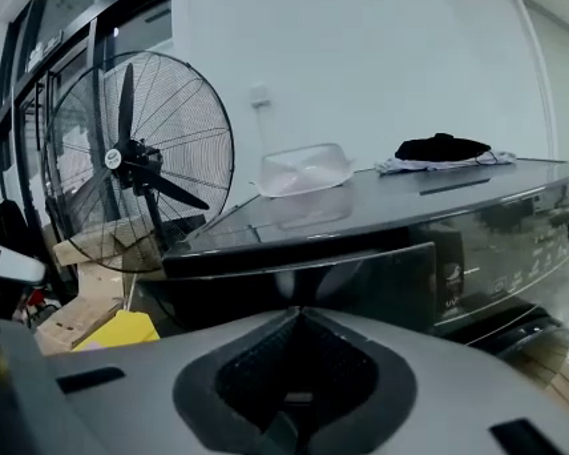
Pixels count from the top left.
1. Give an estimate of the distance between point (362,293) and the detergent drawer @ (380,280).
1.4 centimetres
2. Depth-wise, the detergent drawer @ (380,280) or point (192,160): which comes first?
the detergent drawer @ (380,280)
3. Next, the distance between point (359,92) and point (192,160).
75.3 centimetres
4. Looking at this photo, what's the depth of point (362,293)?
11.3 centimetres
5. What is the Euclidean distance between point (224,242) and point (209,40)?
109.0 centimetres
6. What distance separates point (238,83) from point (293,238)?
93.3 centimetres
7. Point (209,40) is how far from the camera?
70.4 centimetres
